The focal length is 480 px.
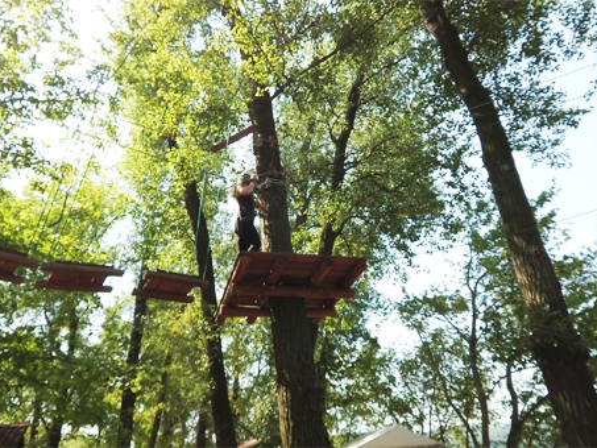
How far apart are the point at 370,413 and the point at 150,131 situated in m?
14.6

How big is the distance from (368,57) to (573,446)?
7424 millimetres

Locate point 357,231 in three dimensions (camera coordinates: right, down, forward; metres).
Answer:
(1.44, 0.17, 11.38)

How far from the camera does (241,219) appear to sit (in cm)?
662

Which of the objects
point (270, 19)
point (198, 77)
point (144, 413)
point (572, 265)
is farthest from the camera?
point (144, 413)

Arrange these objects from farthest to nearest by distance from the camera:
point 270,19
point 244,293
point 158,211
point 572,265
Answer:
point 572,265
point 158,211
point 270,19
point 244,293

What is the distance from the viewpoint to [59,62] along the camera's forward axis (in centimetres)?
983

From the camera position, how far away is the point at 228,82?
32.0 ft

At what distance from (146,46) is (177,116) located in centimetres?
304

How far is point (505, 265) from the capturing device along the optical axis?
1734 cm

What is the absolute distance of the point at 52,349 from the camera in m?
10.4

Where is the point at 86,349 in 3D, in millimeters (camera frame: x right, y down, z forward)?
(-7240, 4310, 16698)

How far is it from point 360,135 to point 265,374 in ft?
33.2

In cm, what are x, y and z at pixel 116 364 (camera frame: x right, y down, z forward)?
(-414, 320, 1110)

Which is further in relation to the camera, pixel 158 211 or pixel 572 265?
pixel 572 265

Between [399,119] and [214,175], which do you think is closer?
[399,119]

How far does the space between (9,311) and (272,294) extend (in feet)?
28.3

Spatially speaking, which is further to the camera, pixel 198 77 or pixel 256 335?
pixel 256 335

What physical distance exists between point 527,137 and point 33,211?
1439 cm

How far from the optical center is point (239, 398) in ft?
58.6

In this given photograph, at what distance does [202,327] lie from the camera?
10909mm

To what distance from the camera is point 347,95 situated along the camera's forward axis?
11547mm

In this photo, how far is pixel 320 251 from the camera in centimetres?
1068
